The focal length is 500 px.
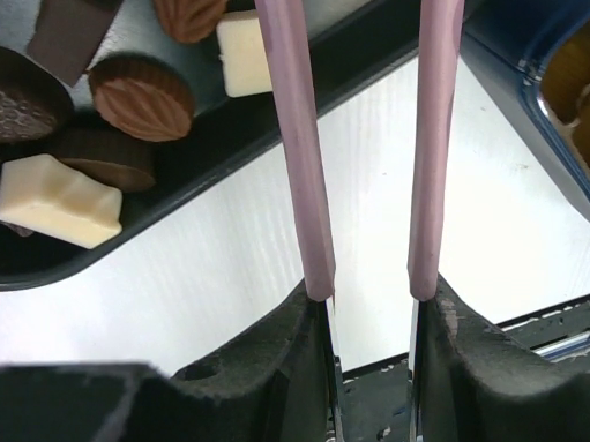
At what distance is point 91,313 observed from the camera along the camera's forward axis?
0.26 m

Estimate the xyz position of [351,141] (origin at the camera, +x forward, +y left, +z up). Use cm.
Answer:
(22.5, -2.6, 3.6)

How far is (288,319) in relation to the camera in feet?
0.32

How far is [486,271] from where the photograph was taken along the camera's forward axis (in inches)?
12.20

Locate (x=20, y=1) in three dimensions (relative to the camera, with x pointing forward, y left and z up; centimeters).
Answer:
(16.7, 8.3, 6.8)

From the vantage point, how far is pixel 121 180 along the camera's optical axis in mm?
193

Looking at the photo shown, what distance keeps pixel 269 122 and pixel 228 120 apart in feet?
0.06

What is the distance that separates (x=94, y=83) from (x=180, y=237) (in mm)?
82

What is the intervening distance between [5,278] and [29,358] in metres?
0.09

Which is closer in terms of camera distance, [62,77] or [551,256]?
[62,77]

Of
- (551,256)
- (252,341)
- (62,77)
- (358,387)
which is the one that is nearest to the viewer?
(252,341)

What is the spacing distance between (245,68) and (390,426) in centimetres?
31.9

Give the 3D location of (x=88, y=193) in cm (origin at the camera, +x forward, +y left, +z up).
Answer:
(18.6, 7.0, 1.0)

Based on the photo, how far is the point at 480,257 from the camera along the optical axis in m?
0.30

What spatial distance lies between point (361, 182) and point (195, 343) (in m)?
0.13

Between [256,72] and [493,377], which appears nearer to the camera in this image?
[493,377]

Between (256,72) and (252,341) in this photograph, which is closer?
(252,341)

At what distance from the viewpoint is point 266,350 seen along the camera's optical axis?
3.30 inches

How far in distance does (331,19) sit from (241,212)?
0.314 ft

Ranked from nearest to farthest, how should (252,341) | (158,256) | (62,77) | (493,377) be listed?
(493,377), (252,341), (62,77), (158,256)

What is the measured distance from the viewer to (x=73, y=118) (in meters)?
0.19

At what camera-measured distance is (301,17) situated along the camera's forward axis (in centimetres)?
8.8

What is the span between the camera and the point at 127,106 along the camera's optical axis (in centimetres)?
17.8
